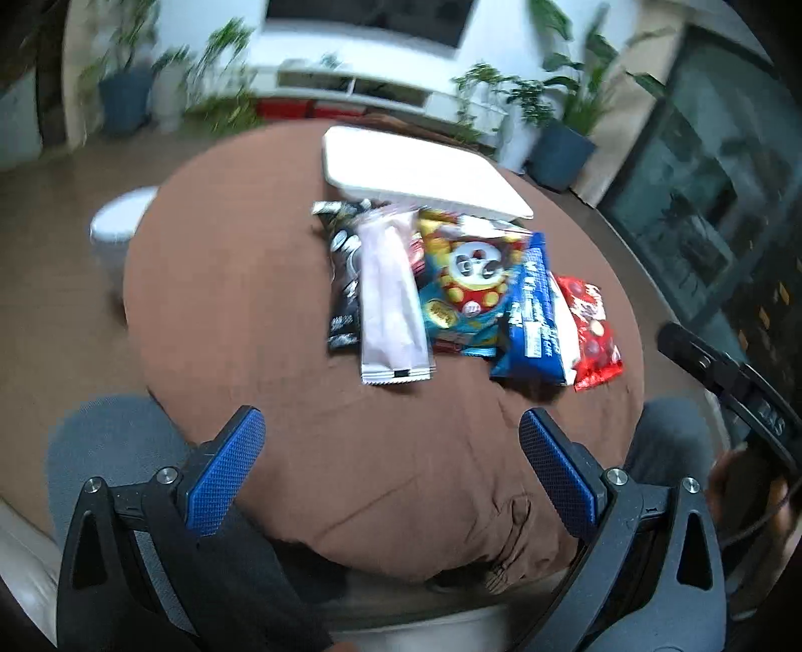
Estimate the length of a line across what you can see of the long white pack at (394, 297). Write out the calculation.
Real size ≈ 4.3 cm
Endpoints: (359, 300), (418, 296)
Apparent size = √((418 − 359)² + (300 − 296)²) = 59 px
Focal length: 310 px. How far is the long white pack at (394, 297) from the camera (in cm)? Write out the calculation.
Depth = focal length × real size ÷ apparent size = 310 × 4.3 ÷ 59 = 22.6 cm
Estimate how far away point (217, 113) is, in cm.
144.3
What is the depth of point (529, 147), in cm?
187.6
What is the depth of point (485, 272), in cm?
24.4
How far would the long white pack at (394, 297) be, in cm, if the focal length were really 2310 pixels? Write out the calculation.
Depth = focal length × real size ÷ apparent size = 2310 × 4.3 ÷ 59 = 168.4 cm
